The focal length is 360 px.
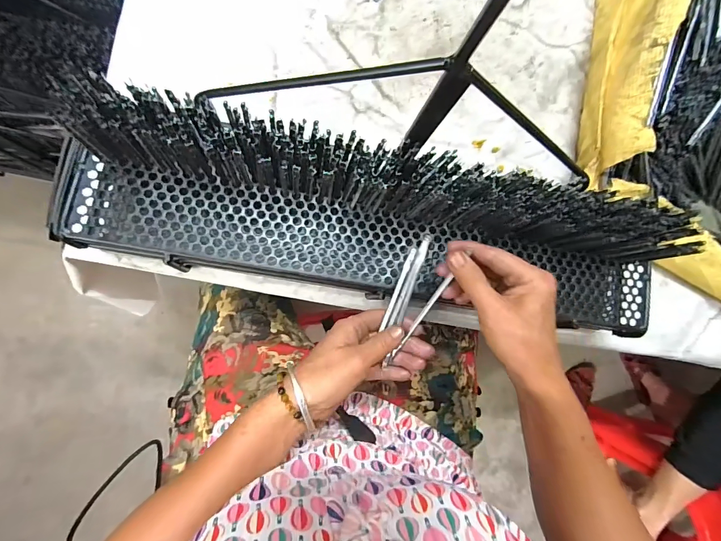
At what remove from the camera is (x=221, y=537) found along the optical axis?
0.234 meters

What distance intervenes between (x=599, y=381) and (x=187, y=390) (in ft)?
4.161

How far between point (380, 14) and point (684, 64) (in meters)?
0.359

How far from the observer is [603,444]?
38.61 inches

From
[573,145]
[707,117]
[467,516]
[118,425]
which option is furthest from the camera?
[118,425]

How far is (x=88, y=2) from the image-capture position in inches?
22.85

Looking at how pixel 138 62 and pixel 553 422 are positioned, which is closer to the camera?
pixel 553 422

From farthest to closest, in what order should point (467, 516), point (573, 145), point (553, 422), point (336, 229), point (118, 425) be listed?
1. point (118, 425)
2. point (573, 145)
3. point (336, 229)
4. point (553, 422)
5. point (467, 516)

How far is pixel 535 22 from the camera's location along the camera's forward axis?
1.720ft

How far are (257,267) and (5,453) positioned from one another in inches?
41.66

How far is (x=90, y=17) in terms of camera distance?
580mm

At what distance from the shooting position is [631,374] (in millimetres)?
1122

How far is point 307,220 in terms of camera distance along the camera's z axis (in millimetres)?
359

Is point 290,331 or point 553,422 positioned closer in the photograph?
point 553,422

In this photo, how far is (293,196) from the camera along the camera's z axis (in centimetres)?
35.9

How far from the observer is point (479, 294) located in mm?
296

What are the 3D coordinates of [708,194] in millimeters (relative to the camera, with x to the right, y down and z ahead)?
(495, -108, 512)

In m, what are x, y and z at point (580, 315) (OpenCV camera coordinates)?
(0.236, 0.048, 0.387)

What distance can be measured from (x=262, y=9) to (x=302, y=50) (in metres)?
0.077

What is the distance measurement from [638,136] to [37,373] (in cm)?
129.2

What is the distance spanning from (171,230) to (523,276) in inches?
12.40

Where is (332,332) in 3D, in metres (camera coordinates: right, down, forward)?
(-0.025, 0.055, 0.321)

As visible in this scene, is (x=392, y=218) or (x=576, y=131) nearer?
(x=392, y=218)
